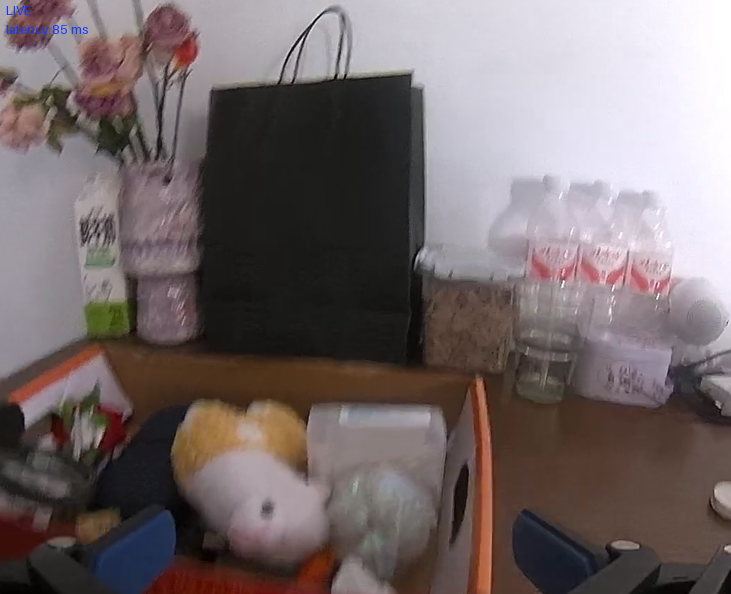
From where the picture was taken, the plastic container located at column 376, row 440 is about thirty centimetres away.
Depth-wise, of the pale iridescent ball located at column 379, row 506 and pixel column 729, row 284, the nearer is the pale iridescent ball located at column 379, row 506.
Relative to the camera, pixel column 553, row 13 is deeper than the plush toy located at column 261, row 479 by thirty centimetres.
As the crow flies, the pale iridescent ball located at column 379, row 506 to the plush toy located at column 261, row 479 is seven centimetres.
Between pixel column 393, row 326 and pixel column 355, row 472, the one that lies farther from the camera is pixel column 393, row 326.
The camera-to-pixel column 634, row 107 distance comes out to fifty-six centimetres.
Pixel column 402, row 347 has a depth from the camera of fifty-eight centimetres.
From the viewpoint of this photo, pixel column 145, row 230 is sixty-two centimetres away.
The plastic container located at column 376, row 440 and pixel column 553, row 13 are fifty-seven centimetres apart.
